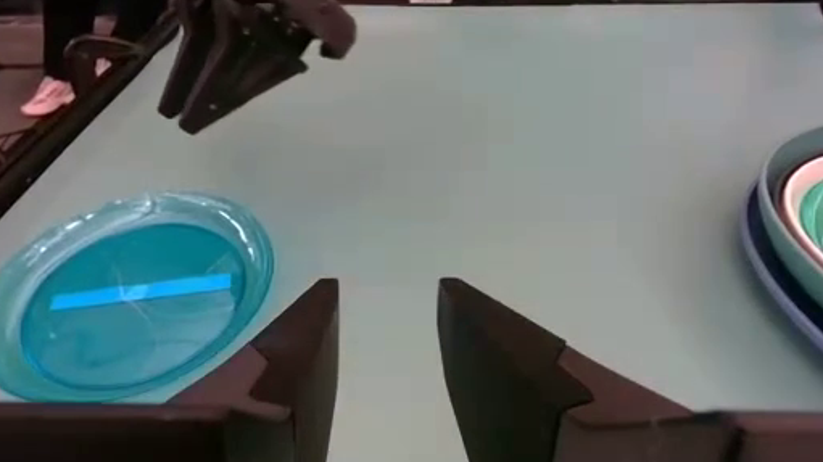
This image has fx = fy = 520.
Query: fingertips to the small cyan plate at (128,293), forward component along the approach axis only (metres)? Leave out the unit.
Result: 0.166
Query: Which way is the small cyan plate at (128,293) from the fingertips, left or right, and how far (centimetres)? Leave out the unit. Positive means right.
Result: -13.1
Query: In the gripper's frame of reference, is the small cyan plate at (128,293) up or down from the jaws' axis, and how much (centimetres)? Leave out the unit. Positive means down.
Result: 9.2
